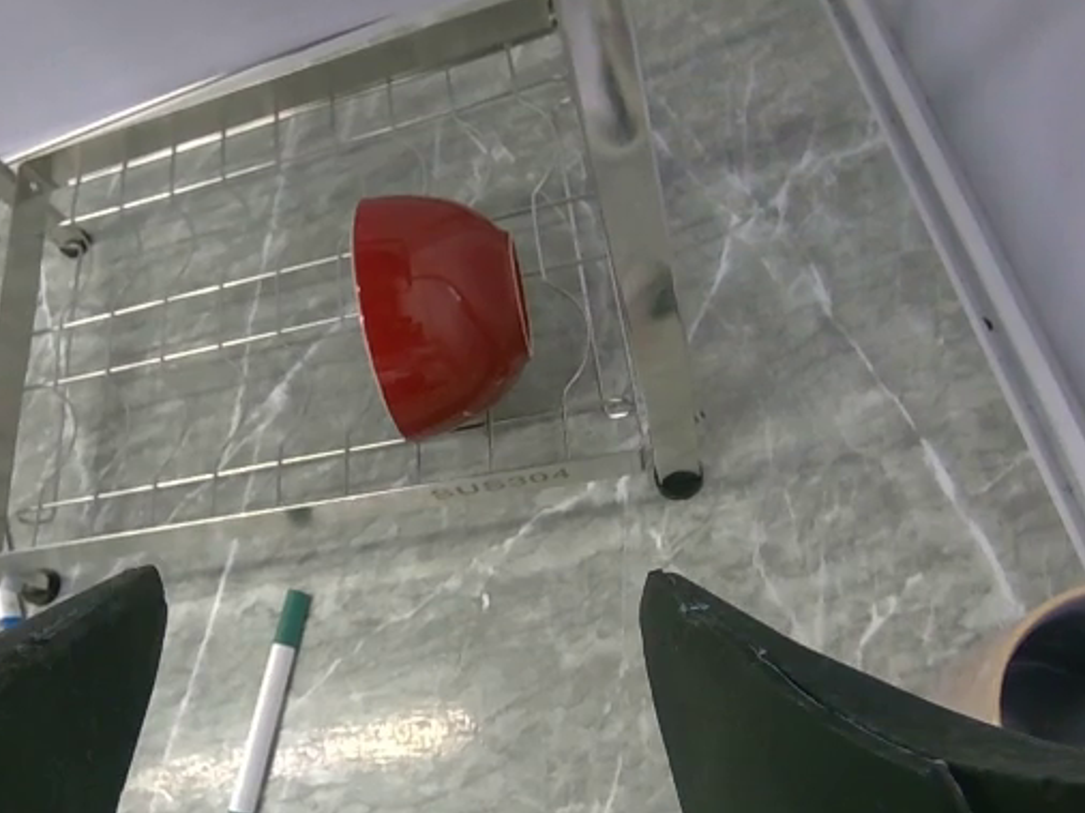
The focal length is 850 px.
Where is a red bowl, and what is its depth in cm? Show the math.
Pixel: (444, 309)
Opposite edges: (420, 196), (465, 419)
Size in pixels = sqrt((465 - 420)**2 + (419 - 196)**2) = 227 px
Real size ~ 9.8 cm
Depth = focal length * real size / size in pixels = 850 * 9.8 / 227 = 36.7 cm
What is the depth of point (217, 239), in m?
0.576
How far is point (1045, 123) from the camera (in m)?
0.382
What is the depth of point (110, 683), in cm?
12.7
